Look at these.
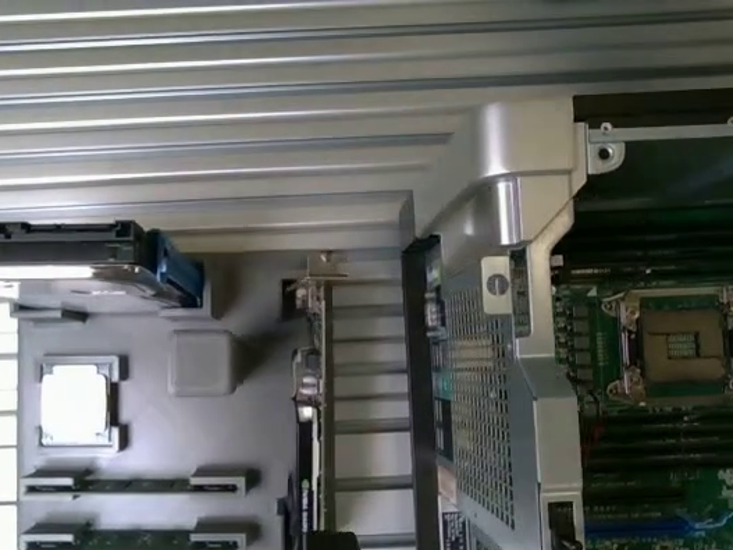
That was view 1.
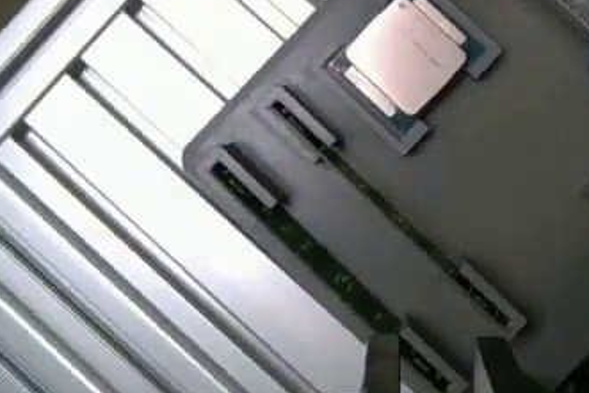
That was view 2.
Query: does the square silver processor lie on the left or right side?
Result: Right
